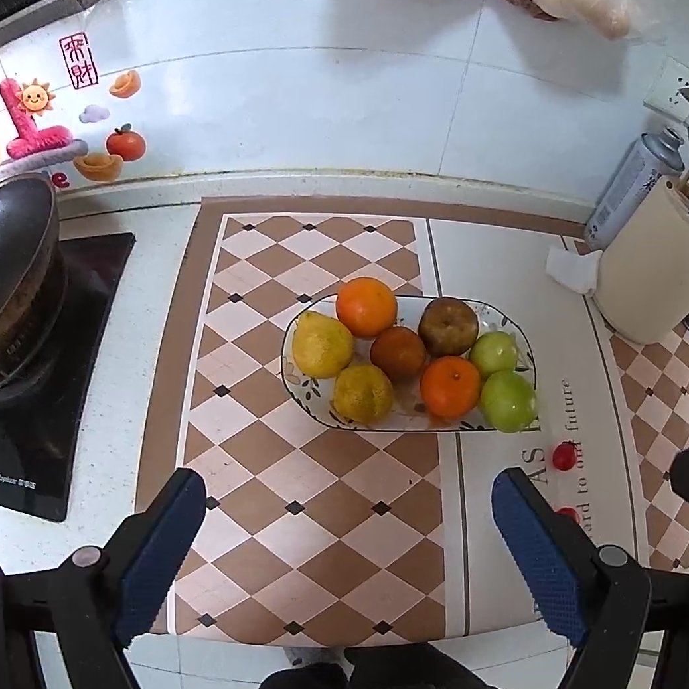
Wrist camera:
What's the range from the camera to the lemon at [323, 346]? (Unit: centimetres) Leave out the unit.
38.0

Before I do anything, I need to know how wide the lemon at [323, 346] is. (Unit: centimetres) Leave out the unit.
5.9

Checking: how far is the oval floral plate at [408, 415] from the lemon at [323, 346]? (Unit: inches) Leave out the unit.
4.4

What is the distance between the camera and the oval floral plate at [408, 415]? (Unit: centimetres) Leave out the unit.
40.7

